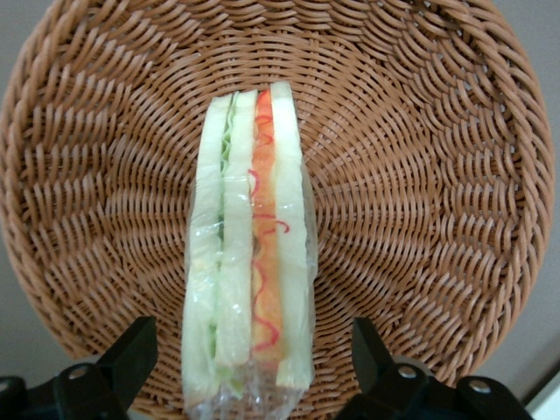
Operator: Find the depth of the spot at pixel (297,174). Answer in a sentence.
Robot: Its depth is about 14.4 centimetres.
Operator: Find the depth of the spot at pixel (34,129). Answer in a sentence.
Robot: Its depth is about 17.9 centimetres.
Operator: Find the depth of the spot at pixel (401,57). Answer in a sentence.
Robot: Its depth is about 18.4 centimetres.
Operator: Find the depth of the spot at pixel (382,157). Answer in a sentence.
Robot: Its depth is about 20.8 centimetres.
